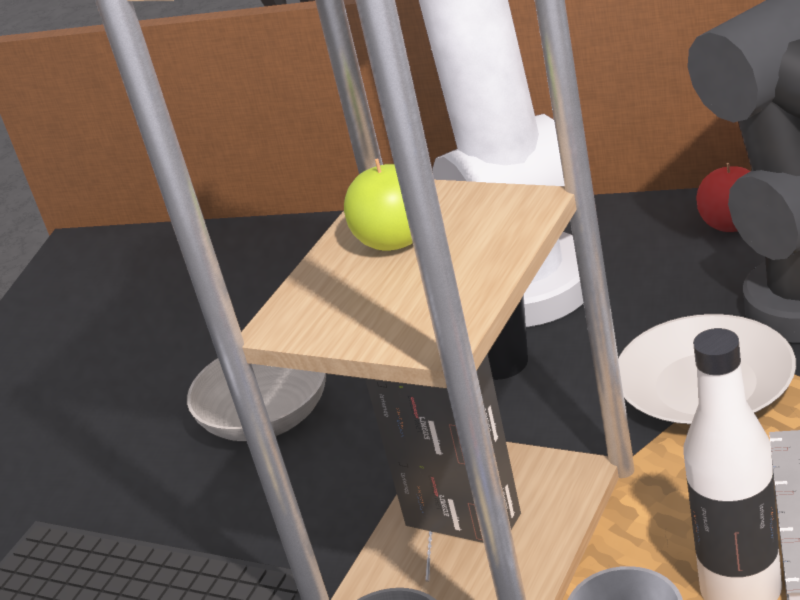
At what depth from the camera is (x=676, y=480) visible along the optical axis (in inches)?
45.88

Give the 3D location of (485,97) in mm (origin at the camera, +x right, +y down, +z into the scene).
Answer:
(79, -187, 1291)

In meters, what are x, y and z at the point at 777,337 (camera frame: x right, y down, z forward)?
(0.339, 0.034, 1.258)

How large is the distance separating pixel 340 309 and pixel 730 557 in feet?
1.087

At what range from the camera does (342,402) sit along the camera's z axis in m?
1.350

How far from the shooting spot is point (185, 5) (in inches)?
194.08

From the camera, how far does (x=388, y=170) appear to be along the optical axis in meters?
0.994

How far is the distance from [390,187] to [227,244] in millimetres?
698

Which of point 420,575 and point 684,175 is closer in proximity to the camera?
point 420,575

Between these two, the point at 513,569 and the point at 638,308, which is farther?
the point at 638,308

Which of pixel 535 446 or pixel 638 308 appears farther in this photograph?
pixel 638 308

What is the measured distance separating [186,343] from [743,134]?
0.622 m

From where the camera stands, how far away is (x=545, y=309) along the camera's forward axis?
1374mm

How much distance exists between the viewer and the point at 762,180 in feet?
3.968

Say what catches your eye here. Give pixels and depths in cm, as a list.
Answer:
- bottle [730, 480]: 96.0 cm

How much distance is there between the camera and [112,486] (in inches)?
51.79

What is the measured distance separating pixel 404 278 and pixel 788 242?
1.351ft

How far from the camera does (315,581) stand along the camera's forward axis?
3.513 ft
